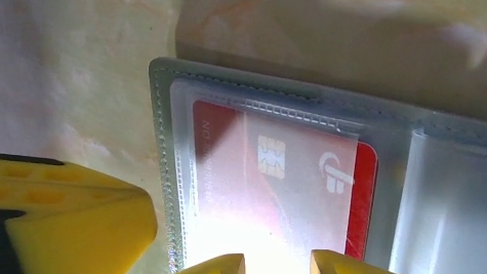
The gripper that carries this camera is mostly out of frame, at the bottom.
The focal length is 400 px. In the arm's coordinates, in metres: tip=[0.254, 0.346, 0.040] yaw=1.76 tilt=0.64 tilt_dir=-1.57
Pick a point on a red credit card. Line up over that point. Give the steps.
Red credit card: at (291, 181)
Going straight down, the gripper lands at: (314, 235)
Offset right in the picture ≈ -0.006 m
Offset up in the picture ≈ 0.014 m
Picture right, in the arm's axes = (cos(yaw), sin(yaw)) = (cos(1.76), sin(1.76)) = (-0.188, 0.982)
Picture up, in the arm's axes = (-sin(yaw), cos(yaw)) = (-0.982, -0.188)
Move = offset right × picture right + offset up × picture up = -0.006 × (-0.188, 0.982) + 0.014 × (-0.982, -0.188) = (-0.013, -0.009) m
Goal = tip + move = (0.254, 0.346) + (-0.013, -0.009) = (0.241, 0.337) m
Length of the move = √((-0.013)² + (-0.009)²) = 0.016 m
Already lined up (within 0.02 m)? 0.016 < 0.02, so yes
